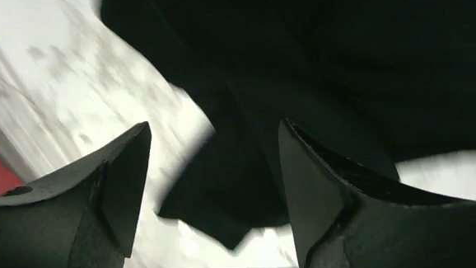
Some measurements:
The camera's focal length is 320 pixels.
Query: State whether the black shirt at column 295, row 14 appears left or right of the gripper.
Result: right
Query: I need the approach-axis distance from the fingertips to the black shirt at column 295, row 14. (Unit: cm)
Result: 10.4 centimeters
